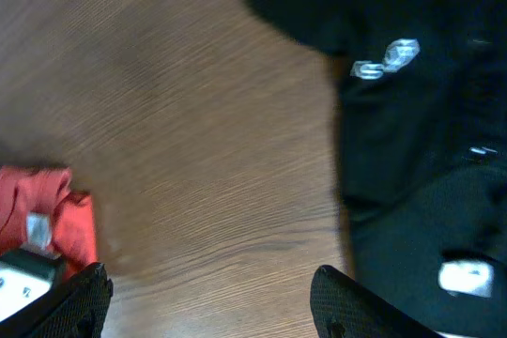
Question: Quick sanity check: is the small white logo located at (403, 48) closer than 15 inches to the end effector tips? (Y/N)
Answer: Y.

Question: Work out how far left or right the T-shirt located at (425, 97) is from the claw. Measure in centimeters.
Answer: Right: 16.0 centimeters.

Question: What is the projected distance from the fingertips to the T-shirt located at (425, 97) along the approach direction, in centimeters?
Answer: 15.5 centimeters.

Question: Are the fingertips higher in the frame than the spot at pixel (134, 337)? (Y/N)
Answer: Y.

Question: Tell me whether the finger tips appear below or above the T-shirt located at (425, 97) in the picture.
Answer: Below.

